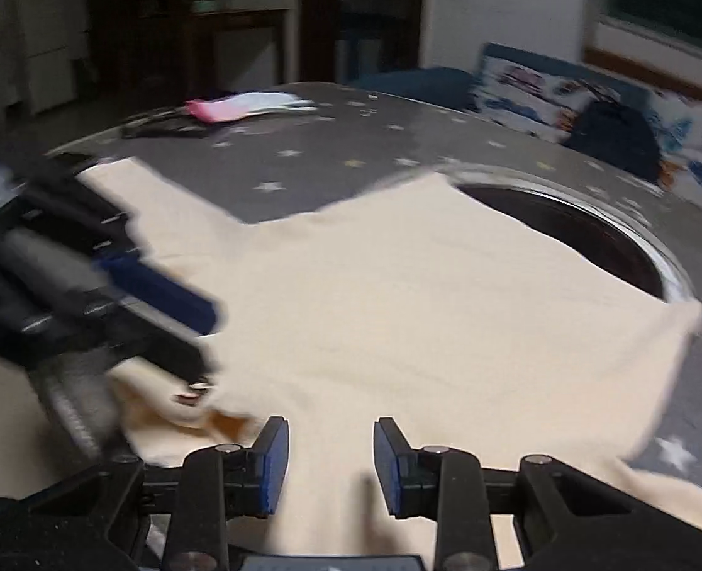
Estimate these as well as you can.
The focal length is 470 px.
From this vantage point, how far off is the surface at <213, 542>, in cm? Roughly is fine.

Close to 6 cm.

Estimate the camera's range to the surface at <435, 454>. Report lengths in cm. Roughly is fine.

Approximately 10 cm.

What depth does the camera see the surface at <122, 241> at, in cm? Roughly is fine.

Roughly 19 cm from the viewpoint.

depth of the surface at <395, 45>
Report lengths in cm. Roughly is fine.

It's roughly 348 cm from the lens.

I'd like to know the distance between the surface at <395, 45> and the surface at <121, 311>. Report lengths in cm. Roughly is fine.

Just about 389 cm.

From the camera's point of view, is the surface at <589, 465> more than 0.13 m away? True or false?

True

